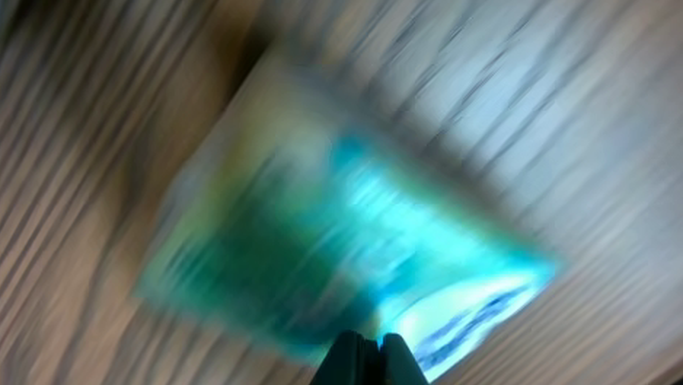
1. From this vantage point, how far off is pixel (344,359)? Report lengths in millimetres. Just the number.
79
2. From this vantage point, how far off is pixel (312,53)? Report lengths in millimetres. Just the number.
95
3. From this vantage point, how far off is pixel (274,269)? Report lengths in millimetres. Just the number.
87
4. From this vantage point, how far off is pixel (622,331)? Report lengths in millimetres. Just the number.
155
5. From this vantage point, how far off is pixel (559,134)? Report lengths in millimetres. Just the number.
111
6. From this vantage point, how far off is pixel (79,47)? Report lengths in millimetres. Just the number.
90
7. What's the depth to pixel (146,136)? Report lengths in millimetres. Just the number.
101
